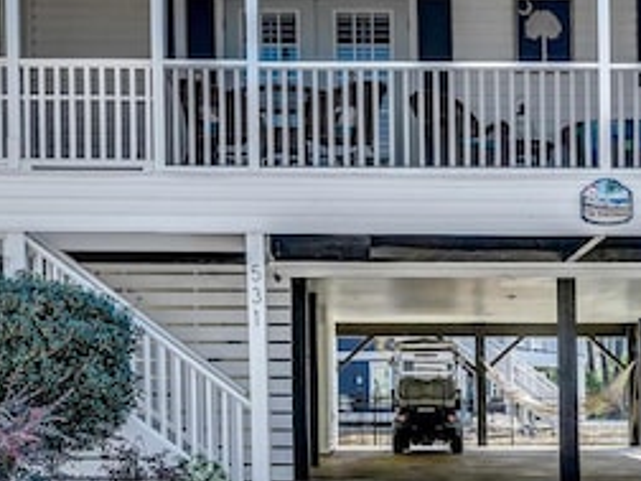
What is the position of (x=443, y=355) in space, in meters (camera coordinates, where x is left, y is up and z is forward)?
(-2.35, -2.17, 26.69)

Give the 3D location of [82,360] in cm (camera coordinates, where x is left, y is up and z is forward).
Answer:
(181, -91, 1088)

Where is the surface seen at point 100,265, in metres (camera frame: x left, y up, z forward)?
(2.27, -0.26, 14.71)

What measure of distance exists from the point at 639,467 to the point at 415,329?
25.1 feet

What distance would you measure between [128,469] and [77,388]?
4.53 ft

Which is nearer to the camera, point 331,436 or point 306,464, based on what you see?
point 306,464

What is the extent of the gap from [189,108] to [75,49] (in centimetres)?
359

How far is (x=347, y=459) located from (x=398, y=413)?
2.73 meters

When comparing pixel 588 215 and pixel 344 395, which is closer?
pixel 588 215

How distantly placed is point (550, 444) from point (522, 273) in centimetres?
1563

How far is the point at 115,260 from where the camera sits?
48.2ft

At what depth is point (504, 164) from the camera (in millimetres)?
13803

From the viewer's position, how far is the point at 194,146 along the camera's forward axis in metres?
12.6

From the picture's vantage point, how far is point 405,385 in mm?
24404

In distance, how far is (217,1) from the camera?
1526cm

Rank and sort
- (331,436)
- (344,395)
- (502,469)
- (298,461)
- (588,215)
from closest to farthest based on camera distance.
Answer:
(588,215)
(298,461)
(502,469)
(331,436)
(344,395)

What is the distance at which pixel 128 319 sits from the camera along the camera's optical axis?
11408 millimetres

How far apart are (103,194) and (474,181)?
10.7 feet

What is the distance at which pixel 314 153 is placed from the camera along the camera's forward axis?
494 inches

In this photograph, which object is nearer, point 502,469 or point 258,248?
point 258,248

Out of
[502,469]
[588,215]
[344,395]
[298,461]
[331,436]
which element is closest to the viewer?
[588,215]

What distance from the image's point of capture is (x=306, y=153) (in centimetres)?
1276

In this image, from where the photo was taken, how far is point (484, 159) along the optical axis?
41.7 feet
